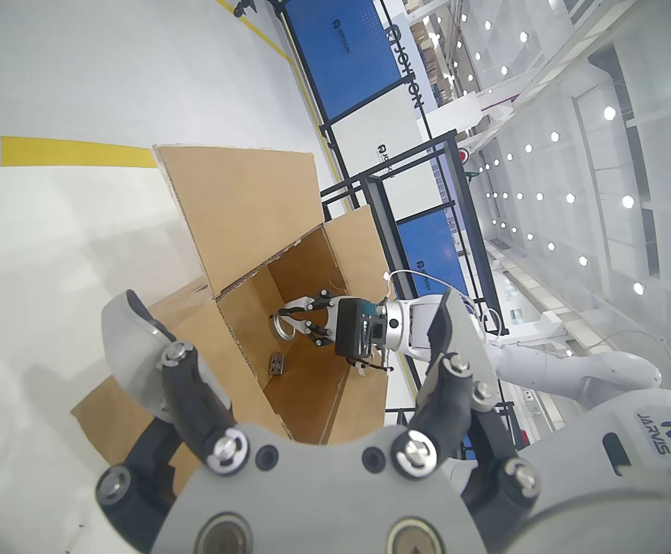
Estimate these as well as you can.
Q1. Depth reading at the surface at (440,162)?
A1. around 2.62 m

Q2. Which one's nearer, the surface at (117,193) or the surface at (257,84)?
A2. the surface at (117,193)

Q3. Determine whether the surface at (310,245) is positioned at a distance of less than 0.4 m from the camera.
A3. no

